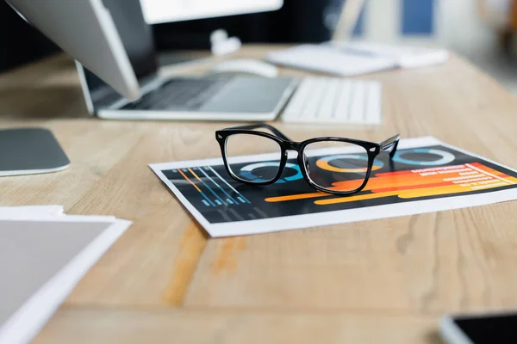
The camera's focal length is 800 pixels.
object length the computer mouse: 91 mm
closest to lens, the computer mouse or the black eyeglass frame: The black eyeglass frame
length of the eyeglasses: 151 mm
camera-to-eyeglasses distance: 739 mm
